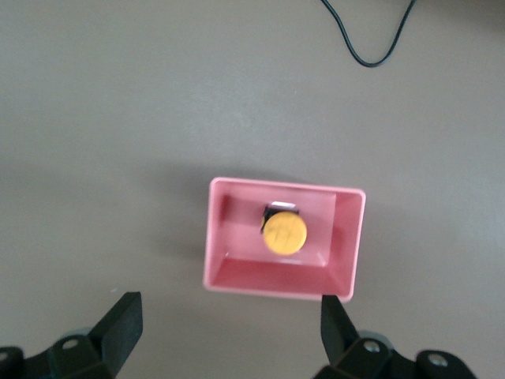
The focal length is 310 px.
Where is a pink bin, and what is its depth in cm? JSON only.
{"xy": [241, 264], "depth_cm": 34.7}
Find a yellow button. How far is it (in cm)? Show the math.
Pixel: (285, 230)
Opposite edges: (263, 233), (306, 233)
Apparent size = 306 - 263 = 43 px
Actual size ≈ 3.9 cm
Depth = focal length * actual size / apparent size = 310 * 3.9 / 43 = 28.1 cm
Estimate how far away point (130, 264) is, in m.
0.364
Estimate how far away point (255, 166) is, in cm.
35.1
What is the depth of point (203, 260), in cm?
36.4
